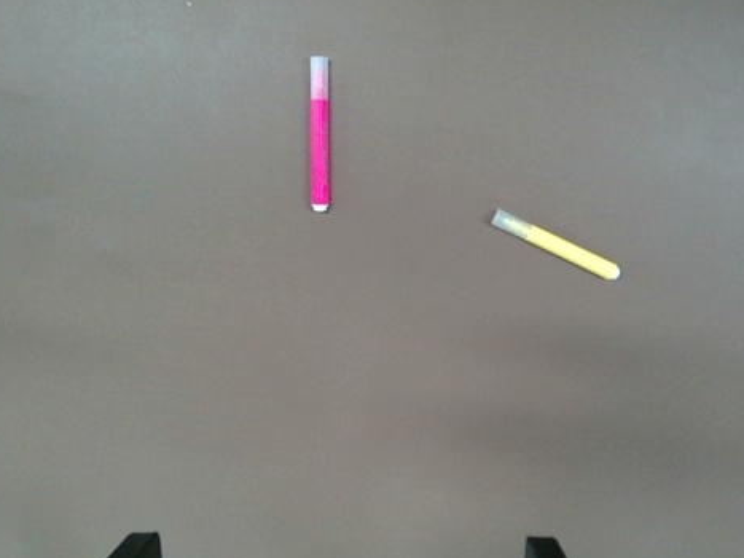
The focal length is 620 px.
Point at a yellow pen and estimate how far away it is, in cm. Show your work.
Position in the image: (558, 244)
Opposite edges: (494, 215), (618, 276)
Apparent span = √((618 − 494)² + (276 − 215)²) = 138 px
Actual span ≈ 13.4 cm
Depth = focal length × actual span ÷ apparent span = 620 × 13.4 ÷ 138 = 60.2 cm
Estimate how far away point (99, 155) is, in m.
0.563
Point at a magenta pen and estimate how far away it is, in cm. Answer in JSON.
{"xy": [319, 134], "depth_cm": 54.9}
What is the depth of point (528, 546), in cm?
14.5
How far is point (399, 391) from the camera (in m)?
0.627
